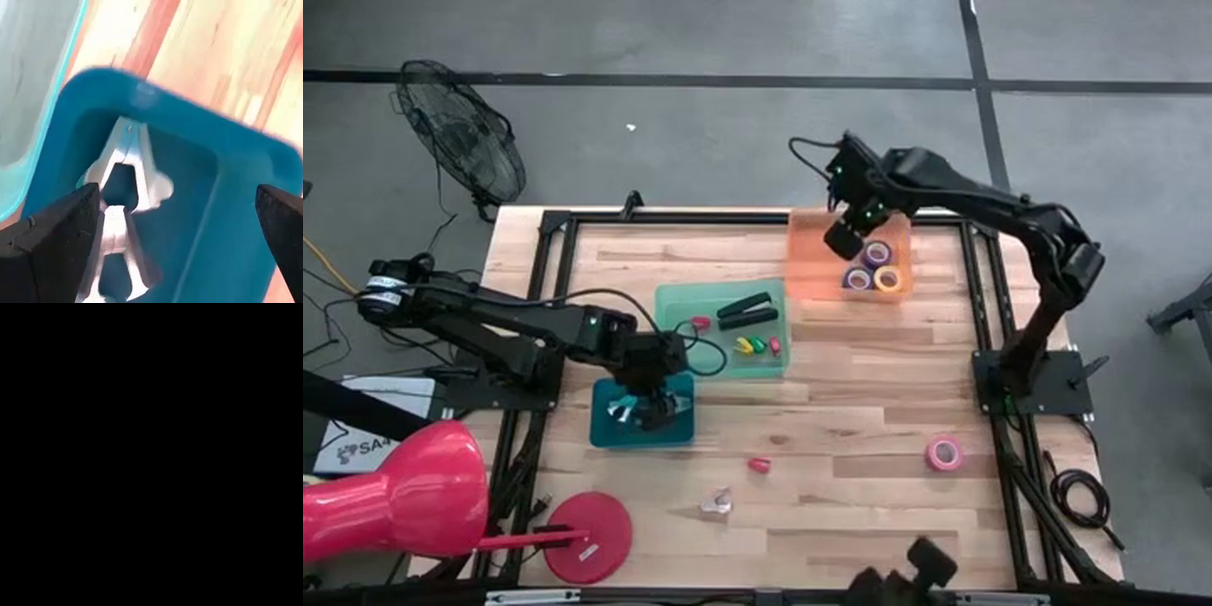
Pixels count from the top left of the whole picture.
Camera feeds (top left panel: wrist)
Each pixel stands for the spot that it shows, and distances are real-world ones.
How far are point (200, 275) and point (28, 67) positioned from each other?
0.175 metres

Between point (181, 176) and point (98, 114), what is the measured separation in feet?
0.234

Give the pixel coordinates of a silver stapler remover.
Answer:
[144,186]

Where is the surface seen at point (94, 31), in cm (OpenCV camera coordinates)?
(-3.5, -7.3, 16.7)

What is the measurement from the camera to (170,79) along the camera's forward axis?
7.27 inches

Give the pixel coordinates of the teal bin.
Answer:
(253, 160)

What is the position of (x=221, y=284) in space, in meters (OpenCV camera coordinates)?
(0.044, 0.083, 0.168)

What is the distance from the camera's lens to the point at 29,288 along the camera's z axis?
0.192ft

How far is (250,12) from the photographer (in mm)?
197

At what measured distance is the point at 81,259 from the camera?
0.290 feet

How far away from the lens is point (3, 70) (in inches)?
6.07

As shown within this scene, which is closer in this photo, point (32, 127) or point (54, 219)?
point (54, 219)

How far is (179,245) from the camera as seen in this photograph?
0.653ft

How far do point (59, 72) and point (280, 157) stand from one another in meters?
0.136

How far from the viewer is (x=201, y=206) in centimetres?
20.1

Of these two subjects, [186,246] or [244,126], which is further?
[186,246]

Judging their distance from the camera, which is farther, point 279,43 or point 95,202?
point 279,43

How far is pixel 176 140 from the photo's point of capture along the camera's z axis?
7.46 inches

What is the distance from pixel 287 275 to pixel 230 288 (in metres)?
0.085
